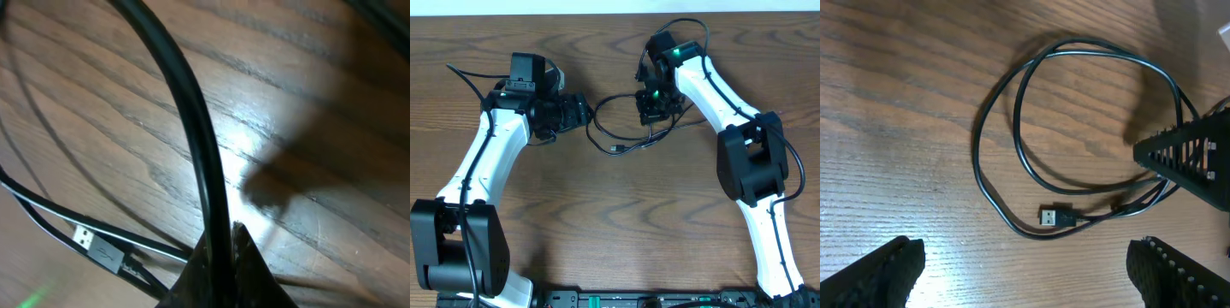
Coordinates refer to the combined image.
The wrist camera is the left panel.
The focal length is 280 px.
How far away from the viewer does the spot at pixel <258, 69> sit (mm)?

83 mm

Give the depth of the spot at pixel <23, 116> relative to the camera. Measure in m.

0.144 m

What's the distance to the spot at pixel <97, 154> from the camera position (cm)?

13.2 cm

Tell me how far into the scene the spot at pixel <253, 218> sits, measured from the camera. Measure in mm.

108 mm

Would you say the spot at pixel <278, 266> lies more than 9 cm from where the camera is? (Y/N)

Y

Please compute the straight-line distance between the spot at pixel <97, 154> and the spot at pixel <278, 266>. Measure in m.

0.095 m

